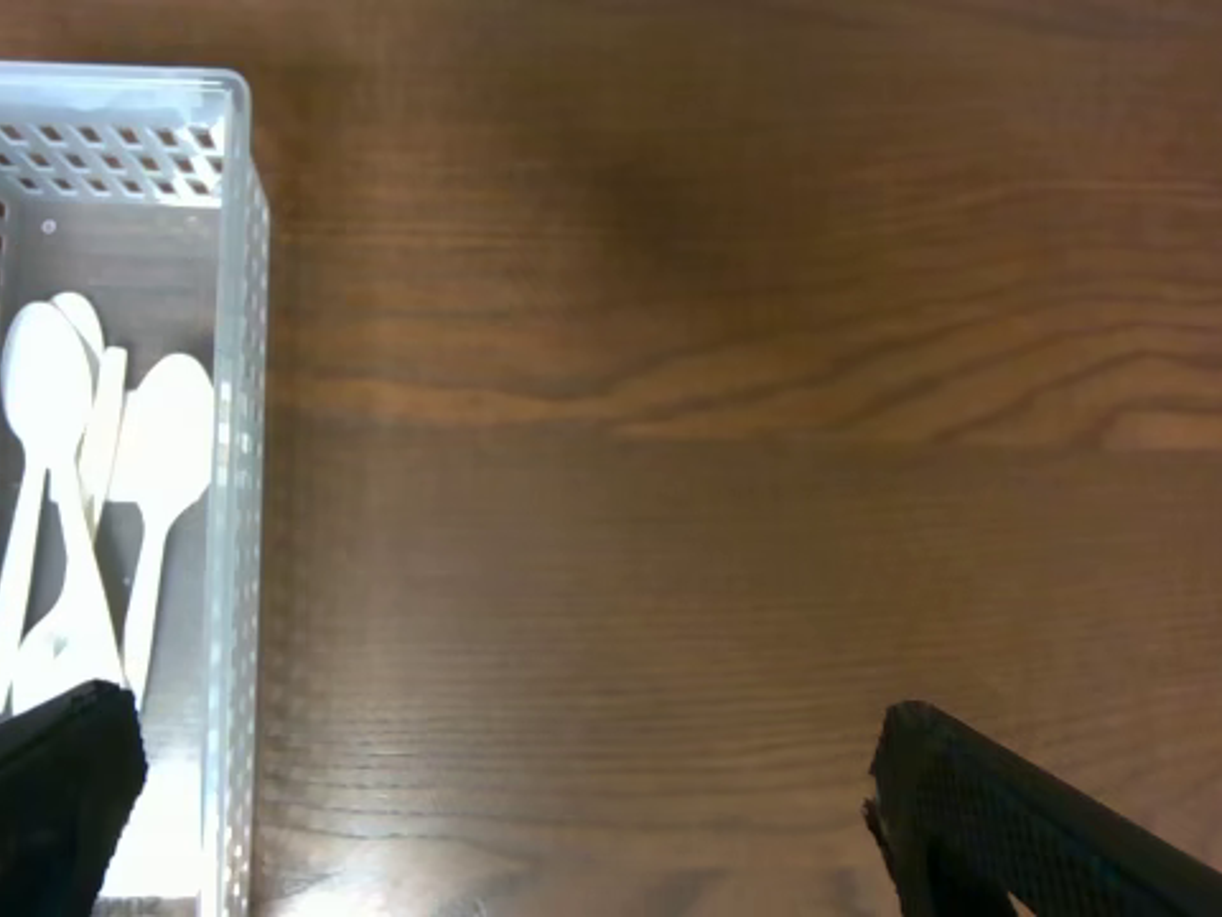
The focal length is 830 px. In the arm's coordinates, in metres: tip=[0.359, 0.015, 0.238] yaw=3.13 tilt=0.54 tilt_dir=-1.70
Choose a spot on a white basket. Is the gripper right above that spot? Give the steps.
White basket: at (42, 179)
Where the gripper would land: (460, 606)
Offset right in the image ≈ -0.169 m
Offset up in the image ≈ 0.168 m
Image right, in the arm's axes = (cos(yaw), sin(yaw)) = (cos(3.13), sin(3.13)) = (-1.000, 0.012)
Image up, in the arm's axes = (-sin(yaw), cos(yaw)) = (-0.012, -1.000)
Move = offset right · image right + offset up · image up = -0.169 · (-1.000, 0.012) + 0.168 · (-0.012, -1.000) = (0.167, -0.170) m
New position = tip + move = (0.359, 0.015) + (0.167, -0.170) = (0.526, -0.155) m
Length of the move = √(0.167² + (-0.170)²) = 0.238 m
Lined up (within 0.02 m)? 0.238 ≥ 0.02, so no
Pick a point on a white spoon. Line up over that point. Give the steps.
White spoon: at (42, 360)
Where the gripper would land: (460, 606)
Offset right in the image ≈ -0.168 m
Offset up in the image ≈ 0.097 m
Image right, in the arm's axes = (cos(yaw), sin(yaw)) = (cos(3.13), sin(3.13)) = (-1.000, 0.012)
Image up, in the arm's axes = (-sin(yaw), cos(yaw)) = (-0.012, -1.000)
Move = offset right · image right + offset up · image up = -0.168 · (-1.000, 0.012) + 0.097 · (-0.012, -1.000) = (0.167, -0.099) m
New position = tip + move = (0.359, 0.015) + (0.167, -0.099) = (0.526, -0.084) m
Length of the move = √(0.167² + (-0.099)²) = 0.194 m
Lined up before moving (within 0.02 m)? 0.194 ≥ 0.02, so no
